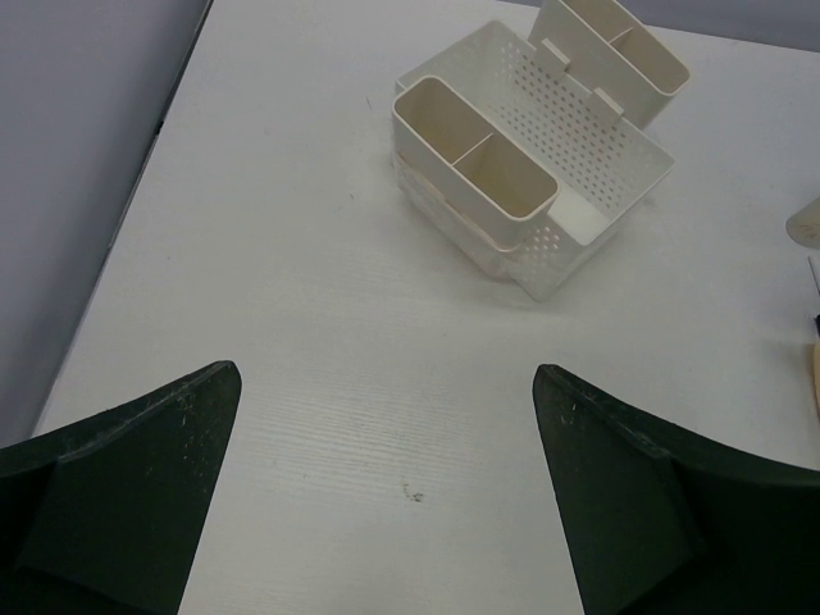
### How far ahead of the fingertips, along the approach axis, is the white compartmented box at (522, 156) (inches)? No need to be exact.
8 inches

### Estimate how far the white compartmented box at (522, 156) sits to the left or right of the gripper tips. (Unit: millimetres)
Right 80 millimetres

